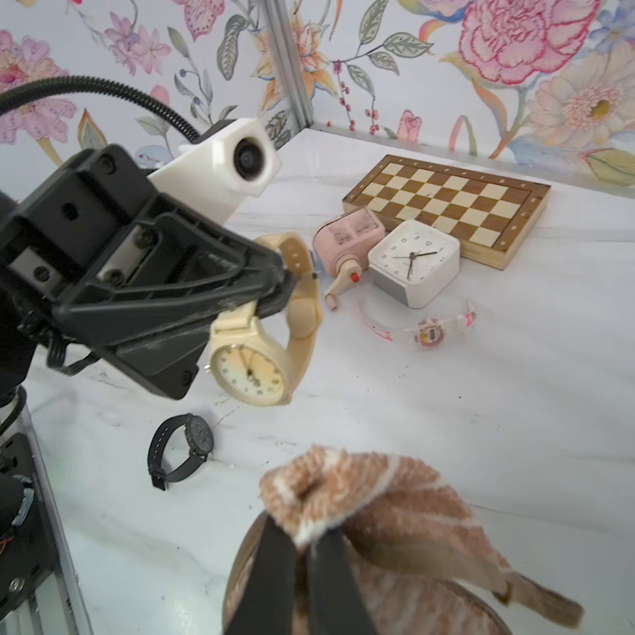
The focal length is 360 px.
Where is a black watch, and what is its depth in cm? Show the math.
Pixel: (198, 431)
Opposite edges: (148, 467), (209, 427)
Size in the image = sqrt((209 - 148)^2 + (467 - 427)^2) = 73 px
Actual size: about 7.7 cm
Depth = focal length * actual size / size in the image = 360 * 7.7 / 73 = 38.0 cm
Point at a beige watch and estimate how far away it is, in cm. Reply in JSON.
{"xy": [257, 369], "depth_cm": 12.5}
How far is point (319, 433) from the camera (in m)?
0.369
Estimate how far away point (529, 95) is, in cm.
49.0
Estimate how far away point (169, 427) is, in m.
0.414
